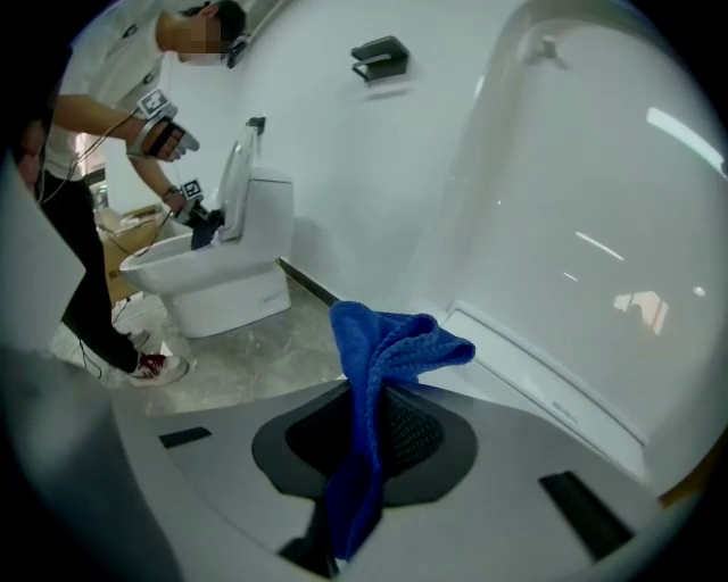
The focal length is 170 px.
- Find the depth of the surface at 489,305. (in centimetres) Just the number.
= 14.5
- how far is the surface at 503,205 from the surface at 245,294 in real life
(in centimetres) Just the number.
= 88.2
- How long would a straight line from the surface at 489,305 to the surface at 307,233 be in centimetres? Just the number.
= 90.0
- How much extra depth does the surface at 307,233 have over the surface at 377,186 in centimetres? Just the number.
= 32.6
